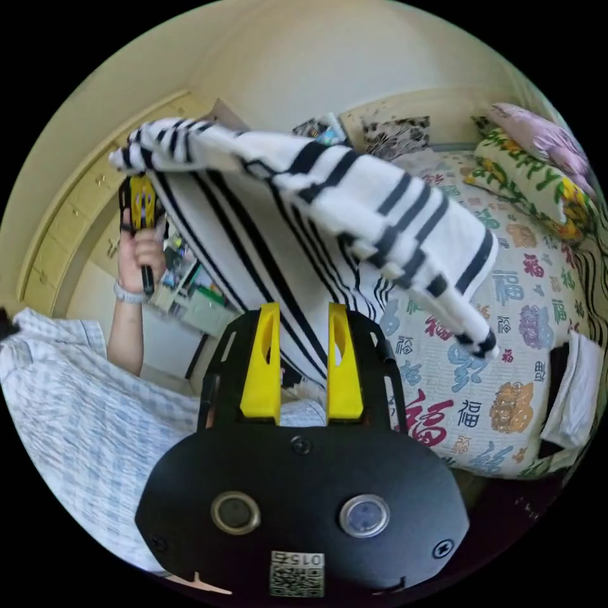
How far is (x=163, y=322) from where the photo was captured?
6.417 feet

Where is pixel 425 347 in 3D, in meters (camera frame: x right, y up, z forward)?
(0.397, -0.130, 0.502)

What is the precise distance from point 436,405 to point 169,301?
7.619 ft

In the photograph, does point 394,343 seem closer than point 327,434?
No

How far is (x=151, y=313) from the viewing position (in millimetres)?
1814

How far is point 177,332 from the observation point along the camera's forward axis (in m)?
2.105

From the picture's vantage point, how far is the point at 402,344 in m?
0.556

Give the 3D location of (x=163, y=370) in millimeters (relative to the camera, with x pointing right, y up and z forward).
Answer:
(-2112, -923, 2054)

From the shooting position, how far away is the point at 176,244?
5.971 ft

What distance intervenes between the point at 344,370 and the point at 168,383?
2757 millimetres

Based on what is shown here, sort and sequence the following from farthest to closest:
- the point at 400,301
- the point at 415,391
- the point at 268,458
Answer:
1. the point at 400,301
2. the point at 415,391
3. the point at 268,458

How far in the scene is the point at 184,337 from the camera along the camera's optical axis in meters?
2.187

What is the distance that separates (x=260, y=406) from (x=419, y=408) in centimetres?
57.7

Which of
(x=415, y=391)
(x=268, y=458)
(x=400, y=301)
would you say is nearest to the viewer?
(x=268, y=458)

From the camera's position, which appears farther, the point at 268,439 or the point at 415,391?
the point at 415,391

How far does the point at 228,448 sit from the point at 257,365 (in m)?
0.038

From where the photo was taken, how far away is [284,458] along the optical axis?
41 millimetres

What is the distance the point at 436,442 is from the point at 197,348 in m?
2.829

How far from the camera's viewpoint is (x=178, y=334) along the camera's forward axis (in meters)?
2.129

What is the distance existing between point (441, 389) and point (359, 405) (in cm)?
56.3

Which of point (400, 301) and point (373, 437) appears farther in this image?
point (400, 301)

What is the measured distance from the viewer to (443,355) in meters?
0.451

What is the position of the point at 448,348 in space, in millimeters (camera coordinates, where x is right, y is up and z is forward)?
(456, -130, 452)
